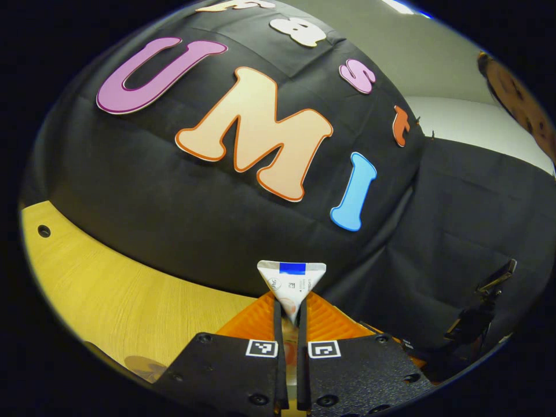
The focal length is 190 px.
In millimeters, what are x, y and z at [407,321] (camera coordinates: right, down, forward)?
(650, 666, 605)

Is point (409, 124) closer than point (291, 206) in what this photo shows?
No

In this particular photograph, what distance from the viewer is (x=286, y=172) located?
1.576 feet

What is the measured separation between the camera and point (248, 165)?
0.430 m

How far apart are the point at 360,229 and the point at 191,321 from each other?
680 millimetres

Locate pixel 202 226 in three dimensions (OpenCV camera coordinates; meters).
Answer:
(-0.175, 0.045, 0.405)

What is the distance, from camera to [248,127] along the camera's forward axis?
1.334 ft

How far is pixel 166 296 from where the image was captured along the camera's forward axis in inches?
12.47

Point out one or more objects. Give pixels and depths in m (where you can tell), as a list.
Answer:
- yellow wooden desktop [115, 289]
- toothpaste tube [291, 280]: 0.120 m

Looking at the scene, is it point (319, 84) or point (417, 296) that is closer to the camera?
point (319, 84)

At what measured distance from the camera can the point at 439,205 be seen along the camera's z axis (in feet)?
2.313

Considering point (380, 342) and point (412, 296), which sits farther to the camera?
point (412, 296)

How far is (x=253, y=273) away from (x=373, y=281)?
70.8cm

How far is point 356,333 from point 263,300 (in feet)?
0.221

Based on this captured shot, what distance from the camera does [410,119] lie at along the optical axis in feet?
2.628

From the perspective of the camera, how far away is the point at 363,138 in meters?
0.619

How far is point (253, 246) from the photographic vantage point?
47.7 cm

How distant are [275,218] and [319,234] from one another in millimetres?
180
